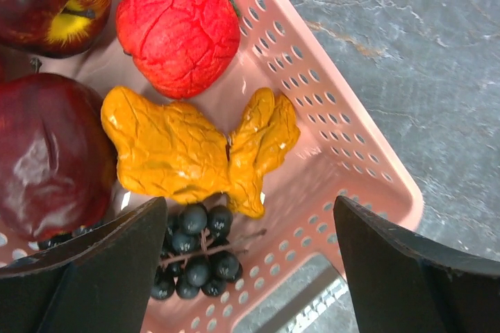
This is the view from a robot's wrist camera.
* **the maroon apple near x=37, y=154 sideways correction:** Left: 10 cm.
